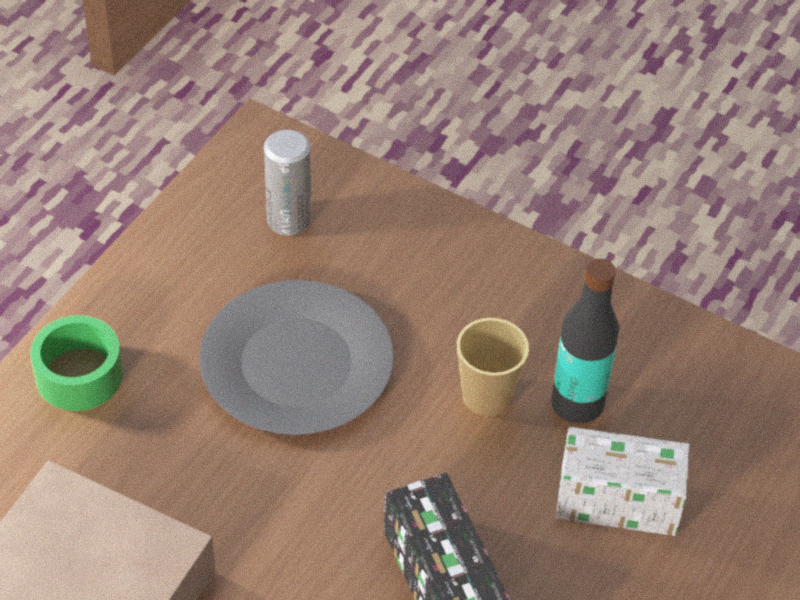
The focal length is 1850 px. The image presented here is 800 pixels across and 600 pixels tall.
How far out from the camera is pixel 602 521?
1963 millimetres

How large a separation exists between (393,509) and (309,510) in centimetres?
12.6

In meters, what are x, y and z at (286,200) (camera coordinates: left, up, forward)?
(0.133, 0.116, 2.159)

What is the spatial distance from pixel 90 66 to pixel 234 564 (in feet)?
6.498

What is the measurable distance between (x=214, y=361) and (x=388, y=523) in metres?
0.297

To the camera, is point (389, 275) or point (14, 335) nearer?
point (389, 275)

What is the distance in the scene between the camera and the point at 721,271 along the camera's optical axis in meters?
3.414

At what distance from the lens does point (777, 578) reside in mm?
1934

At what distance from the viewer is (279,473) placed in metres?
1.999

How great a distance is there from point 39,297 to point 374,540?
1537 millimetres

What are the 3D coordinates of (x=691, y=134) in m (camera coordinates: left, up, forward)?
(-0.574, 0.326, 3.634)

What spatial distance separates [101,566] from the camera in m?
1.838

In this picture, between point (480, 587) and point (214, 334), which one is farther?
point (214, 334)

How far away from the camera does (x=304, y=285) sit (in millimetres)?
2145

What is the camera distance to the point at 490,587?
5.998ft

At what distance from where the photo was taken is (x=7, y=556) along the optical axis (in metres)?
1.843

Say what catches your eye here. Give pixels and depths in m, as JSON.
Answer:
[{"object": "cup", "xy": [490, 356], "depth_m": 2.061}]

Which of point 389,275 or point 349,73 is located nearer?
point 389,275
